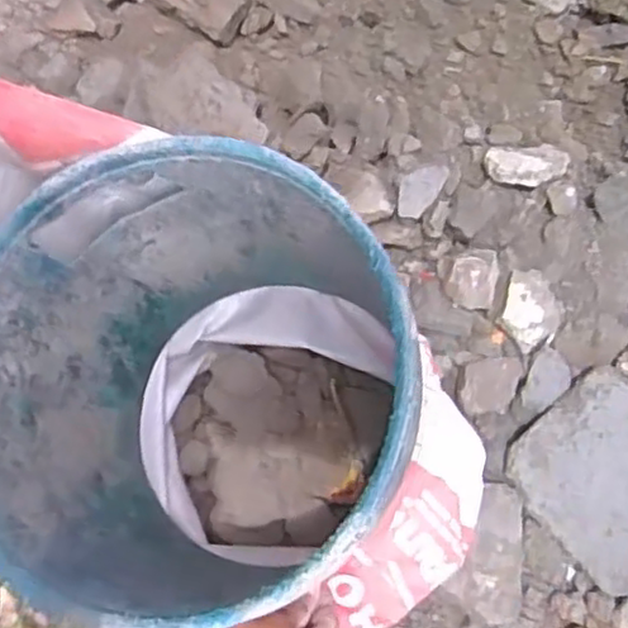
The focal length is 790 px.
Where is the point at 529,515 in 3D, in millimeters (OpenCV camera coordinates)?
(241, 226, 875)

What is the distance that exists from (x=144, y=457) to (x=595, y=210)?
0.593 meters

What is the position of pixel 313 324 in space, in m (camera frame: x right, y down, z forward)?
(-0.001, 0.011, 0.770)

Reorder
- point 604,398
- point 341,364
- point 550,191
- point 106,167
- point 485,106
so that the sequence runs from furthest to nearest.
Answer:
1. point 485,106
2. point 550,191
3. point 604,398
4. point 341,364
5. point 106,167

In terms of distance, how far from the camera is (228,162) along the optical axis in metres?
0.522

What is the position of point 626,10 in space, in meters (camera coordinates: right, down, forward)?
(0.450, -0.437, 1.126)

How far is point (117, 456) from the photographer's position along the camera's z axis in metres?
0.714

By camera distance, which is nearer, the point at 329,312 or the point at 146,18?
the point at 329,312

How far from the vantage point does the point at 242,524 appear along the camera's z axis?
2.486ft

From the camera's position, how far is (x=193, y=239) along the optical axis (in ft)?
2.156

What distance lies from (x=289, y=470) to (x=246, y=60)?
0.611 m

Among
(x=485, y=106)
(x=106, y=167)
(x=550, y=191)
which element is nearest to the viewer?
(x=106, y=167)

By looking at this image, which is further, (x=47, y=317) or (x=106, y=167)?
(x=47, y=317)

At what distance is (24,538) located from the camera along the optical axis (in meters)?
0.515

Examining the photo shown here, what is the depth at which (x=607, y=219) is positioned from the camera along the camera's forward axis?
0.940m

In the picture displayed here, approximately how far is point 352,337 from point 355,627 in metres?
0.276

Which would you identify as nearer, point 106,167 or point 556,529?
point 106,167

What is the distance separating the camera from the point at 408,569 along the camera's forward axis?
746 millimetres

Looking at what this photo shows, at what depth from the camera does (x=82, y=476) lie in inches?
25.51

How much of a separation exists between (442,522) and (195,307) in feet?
1.004

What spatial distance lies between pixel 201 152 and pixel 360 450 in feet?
1.092

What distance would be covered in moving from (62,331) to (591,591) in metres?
0.615

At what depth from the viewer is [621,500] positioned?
2.766 ft
